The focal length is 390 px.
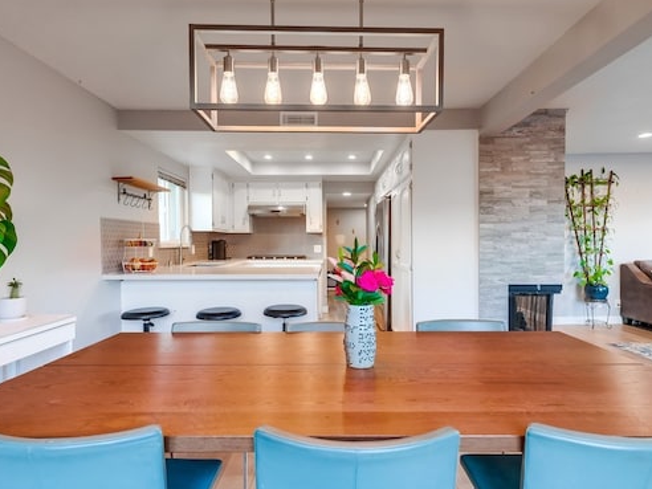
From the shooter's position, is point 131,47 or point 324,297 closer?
point 131,47

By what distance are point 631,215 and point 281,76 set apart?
553cm

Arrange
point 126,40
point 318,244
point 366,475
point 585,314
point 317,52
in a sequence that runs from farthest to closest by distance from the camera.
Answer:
1. point 318,244
2. point 585,314
3. point 126,40
4. point 317,52
5. point 366,475

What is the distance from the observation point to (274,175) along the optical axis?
20.1 ft

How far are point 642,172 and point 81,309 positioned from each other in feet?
23.5

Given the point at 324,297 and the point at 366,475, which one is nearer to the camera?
the point at 366,475

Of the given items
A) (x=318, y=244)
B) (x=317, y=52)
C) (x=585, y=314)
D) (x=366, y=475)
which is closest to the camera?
(x=366, y=475)

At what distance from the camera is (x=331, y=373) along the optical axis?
1.35 m

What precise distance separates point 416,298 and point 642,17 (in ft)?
8.67

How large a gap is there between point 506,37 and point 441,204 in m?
1.67

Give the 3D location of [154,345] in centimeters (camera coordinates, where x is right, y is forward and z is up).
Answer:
(-78, 176, -46)

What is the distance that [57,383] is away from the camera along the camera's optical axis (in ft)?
4.19

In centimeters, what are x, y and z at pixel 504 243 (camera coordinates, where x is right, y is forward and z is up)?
(175, 379, 1)

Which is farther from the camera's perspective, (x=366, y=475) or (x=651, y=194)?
(x=651, y=194)

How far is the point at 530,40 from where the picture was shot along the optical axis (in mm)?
2472

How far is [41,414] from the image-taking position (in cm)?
105

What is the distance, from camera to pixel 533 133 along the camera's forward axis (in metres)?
3.82

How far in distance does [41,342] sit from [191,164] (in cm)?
361

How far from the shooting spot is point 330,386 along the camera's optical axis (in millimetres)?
1220

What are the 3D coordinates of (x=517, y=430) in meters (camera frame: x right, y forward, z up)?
(0.46, 0.92, -0.44)

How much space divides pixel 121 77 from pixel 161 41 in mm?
764

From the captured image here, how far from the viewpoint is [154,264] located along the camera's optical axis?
360 cm

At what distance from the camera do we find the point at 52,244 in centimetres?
281
